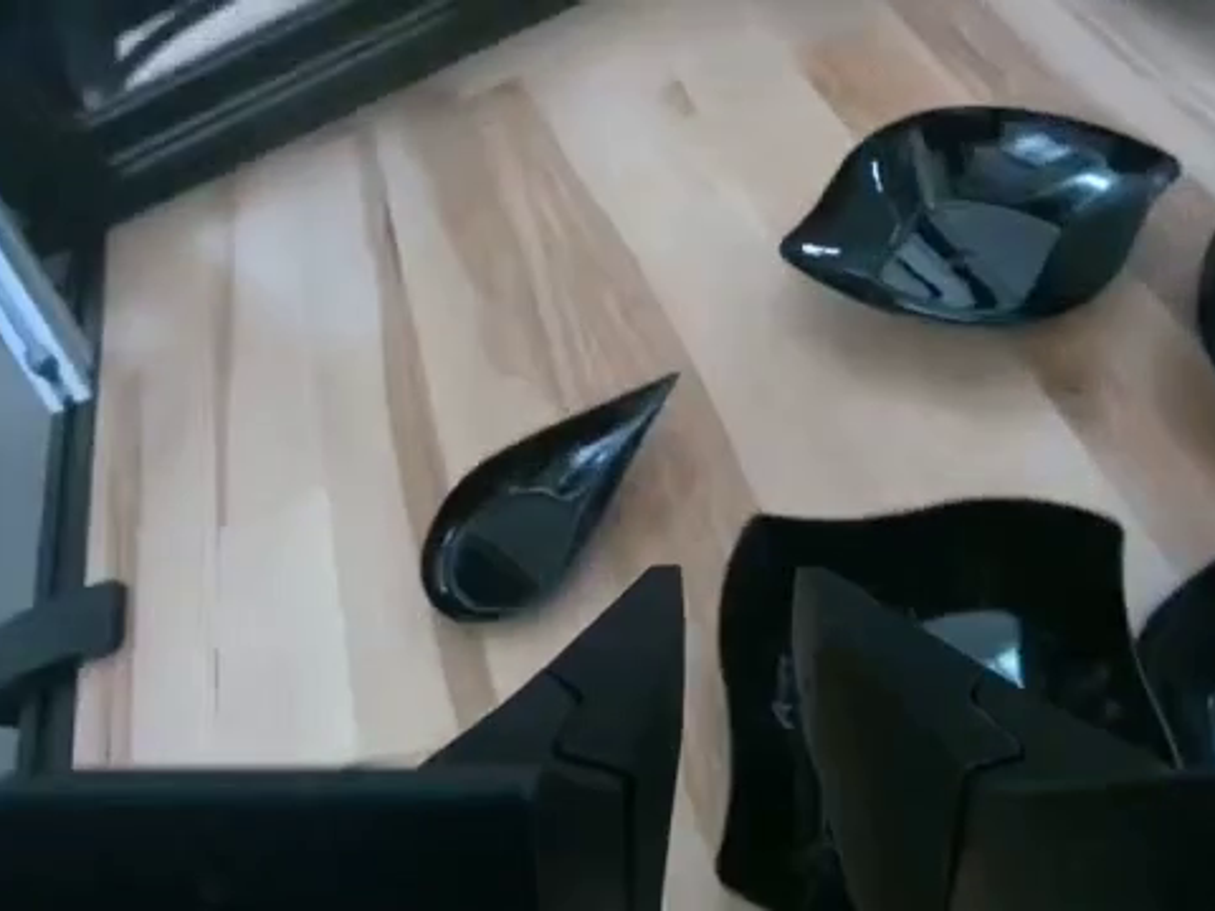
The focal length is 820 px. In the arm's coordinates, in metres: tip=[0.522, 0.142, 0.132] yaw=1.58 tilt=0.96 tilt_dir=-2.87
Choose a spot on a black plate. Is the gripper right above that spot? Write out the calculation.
Black plate: pixel (973, 226)
Going straight down, the gripper lands at: (862, 766)
Error right in the image ≈ 0.052 m
Error up in the image ≈ 0.139 m
Image right, in the arm's axes = (cos(yaw), sin(yaw)) = (cos(1.58), sin(1.58)) = (-0.009, 1.000)
Image up, in the arm's axes = (-sin(yaw), cos(yaw)) = (-1.000, -0.009)
Move = error right * image right + error up * image up = 0.052 * (-0.009, 1.000) + 0.139 * (-1.000, -0.009) = (-0.139, 0.051) m
Target = tip + move = (0.522, 0.142) + (-0.139, 0.051) = (0.383, 0.193) m
Distance to move = sqrt((-0.139)^2 + 0.051^2) = 0.148 m
Lined up (within 0.02 m)? 0.148 >= 0.02, so no
